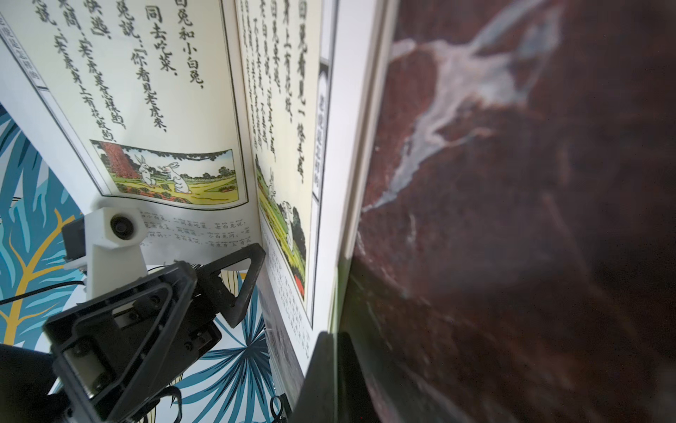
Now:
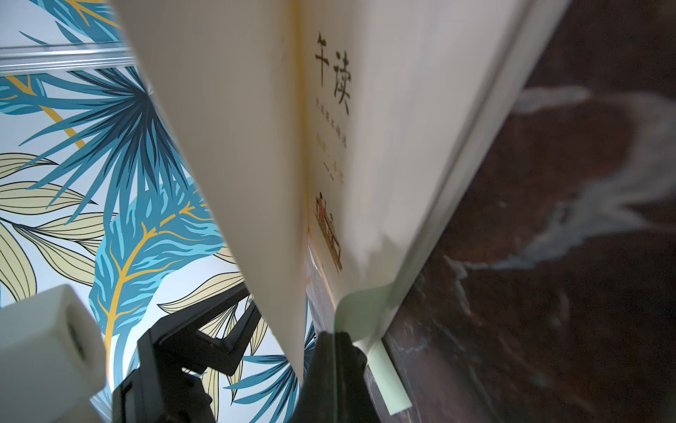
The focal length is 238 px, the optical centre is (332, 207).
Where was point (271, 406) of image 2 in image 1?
[217, 401]
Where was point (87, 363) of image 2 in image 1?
moved
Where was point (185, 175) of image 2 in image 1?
hidden
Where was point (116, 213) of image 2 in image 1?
[18, 197]
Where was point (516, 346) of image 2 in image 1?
[391, 270]
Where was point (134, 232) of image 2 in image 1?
[45, 220]
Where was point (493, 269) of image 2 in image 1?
[375, 208]
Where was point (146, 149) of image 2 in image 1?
hidden
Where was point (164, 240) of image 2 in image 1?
hidden
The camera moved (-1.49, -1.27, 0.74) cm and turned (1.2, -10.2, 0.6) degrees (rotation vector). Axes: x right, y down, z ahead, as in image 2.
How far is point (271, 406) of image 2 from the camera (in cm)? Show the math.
Match in image 1: (217, 401)
Lens distortion: small, but non-square pixels can throw off triangulation
Depth by eye ≈ 62.4 cm
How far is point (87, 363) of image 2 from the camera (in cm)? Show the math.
Match in image 1: it moved, so can't triangulate
Depth by eye ≈ 10.1 cm
